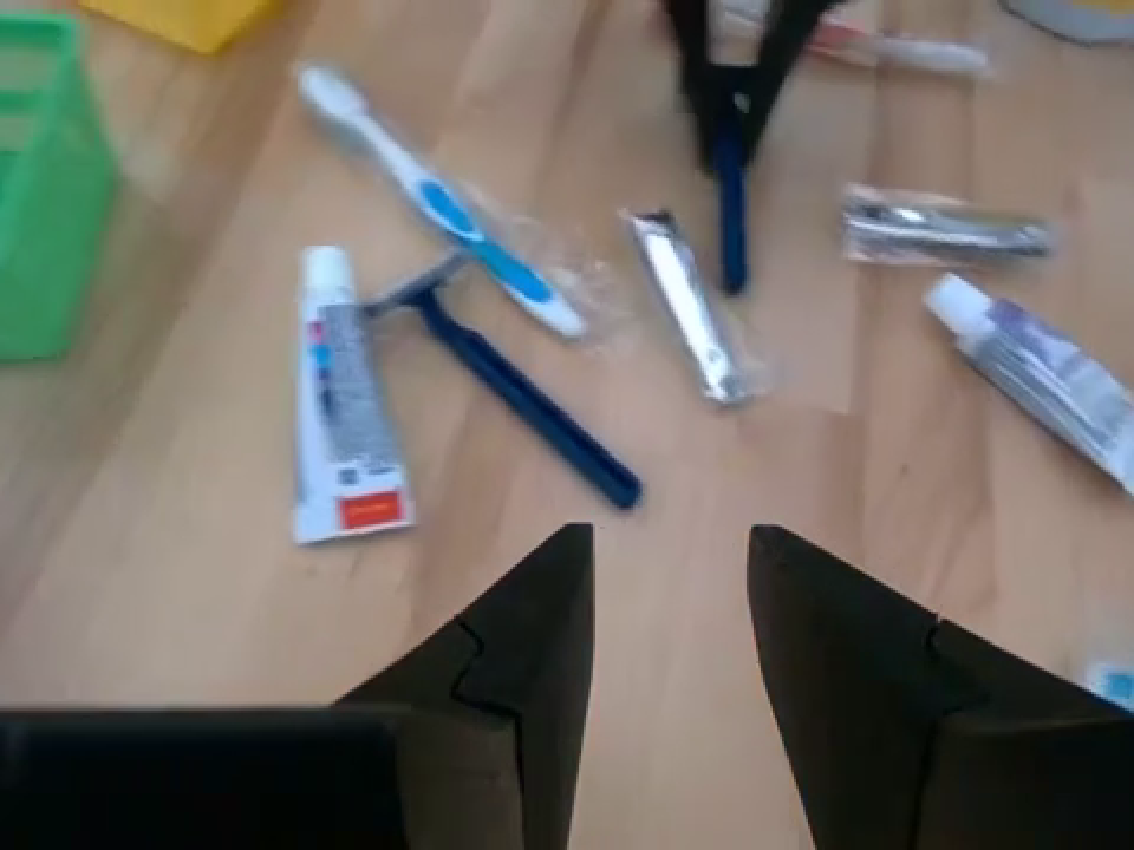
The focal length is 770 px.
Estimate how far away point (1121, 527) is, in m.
0.265
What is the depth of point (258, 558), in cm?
23.7
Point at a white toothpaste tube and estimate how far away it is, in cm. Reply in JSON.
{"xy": [1028, 357], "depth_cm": 26.9}
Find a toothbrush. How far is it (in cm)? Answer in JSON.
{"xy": [329, 93], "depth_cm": 30.1}
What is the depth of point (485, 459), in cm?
25.8
